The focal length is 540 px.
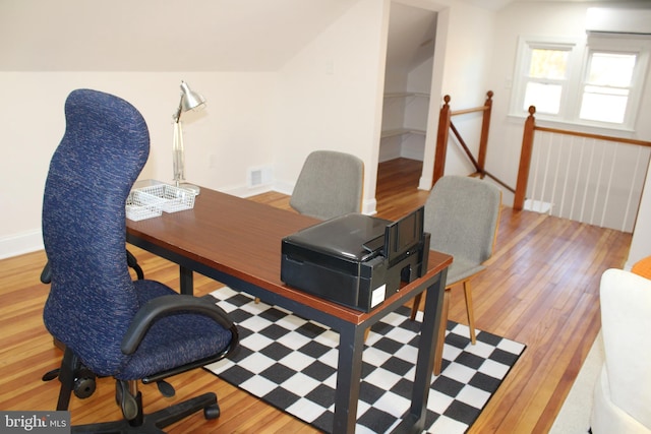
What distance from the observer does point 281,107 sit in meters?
5.38

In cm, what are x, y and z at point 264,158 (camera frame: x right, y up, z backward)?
(-62, 60, -547)

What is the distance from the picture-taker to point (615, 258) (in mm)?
4172

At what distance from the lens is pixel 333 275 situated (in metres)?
1.59

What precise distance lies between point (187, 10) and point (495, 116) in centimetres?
468

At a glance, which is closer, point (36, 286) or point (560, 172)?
point (36, 286)

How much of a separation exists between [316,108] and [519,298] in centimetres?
263

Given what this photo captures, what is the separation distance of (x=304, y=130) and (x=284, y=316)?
2.63 meters

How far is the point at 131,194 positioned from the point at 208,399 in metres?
0.97

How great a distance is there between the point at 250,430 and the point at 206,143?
3.16 m

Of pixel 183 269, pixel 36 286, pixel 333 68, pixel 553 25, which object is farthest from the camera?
pixel 553 25

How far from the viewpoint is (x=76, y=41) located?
346 cm

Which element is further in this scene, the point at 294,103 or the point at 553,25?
the point at 553,25

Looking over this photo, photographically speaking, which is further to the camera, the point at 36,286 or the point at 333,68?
the point at 333,68

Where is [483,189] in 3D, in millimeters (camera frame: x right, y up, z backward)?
(781, 136, -2656)

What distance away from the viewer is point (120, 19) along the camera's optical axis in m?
3.47

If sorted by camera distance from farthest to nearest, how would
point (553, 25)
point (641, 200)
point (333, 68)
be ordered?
point (553, 25), point (333, 68), point (641, 200)

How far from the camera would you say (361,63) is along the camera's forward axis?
4.69 metres

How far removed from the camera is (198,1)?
3.69 m

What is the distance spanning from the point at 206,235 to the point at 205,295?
121 centimetres

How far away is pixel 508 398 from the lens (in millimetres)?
2406

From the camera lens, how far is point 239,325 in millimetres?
2902

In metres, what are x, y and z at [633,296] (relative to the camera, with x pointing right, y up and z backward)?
(0.90, -0.23, -1.57)
